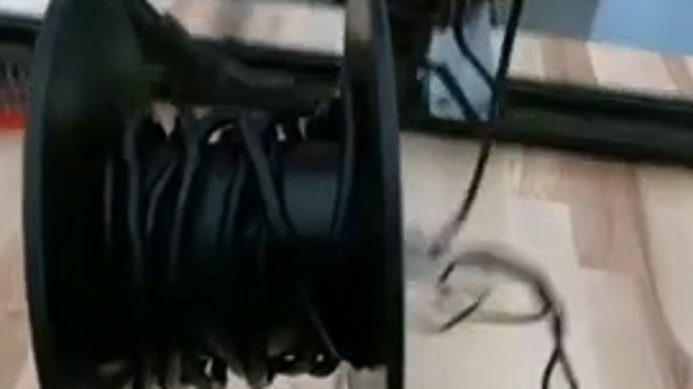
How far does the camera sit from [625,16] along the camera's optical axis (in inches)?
67.79

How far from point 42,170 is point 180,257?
21 millimetres

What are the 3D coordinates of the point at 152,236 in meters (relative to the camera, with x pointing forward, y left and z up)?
(0.111, 0.026, -0.006)

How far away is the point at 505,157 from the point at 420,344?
20.2 cm

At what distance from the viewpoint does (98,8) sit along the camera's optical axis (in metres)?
0.124

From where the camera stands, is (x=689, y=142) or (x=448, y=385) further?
(x=689, y=142)

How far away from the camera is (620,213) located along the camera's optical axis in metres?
0.577

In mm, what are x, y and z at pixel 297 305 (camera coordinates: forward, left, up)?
(114, 7, -16)

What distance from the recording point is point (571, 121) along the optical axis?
0.636 m

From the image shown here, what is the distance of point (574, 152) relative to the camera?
624 mm

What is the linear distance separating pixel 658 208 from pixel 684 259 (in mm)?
51

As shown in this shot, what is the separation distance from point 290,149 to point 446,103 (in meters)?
0.508

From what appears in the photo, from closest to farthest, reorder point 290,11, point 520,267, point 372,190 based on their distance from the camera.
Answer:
1. point 372,190
2. point 520,267
3. point 290,11

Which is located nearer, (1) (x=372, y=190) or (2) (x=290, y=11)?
(1) (x=372, y=190)

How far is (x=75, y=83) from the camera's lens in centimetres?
11.2

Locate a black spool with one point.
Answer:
(218, 239)

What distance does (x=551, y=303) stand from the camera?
1.638 feet

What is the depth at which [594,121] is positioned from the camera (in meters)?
0.644
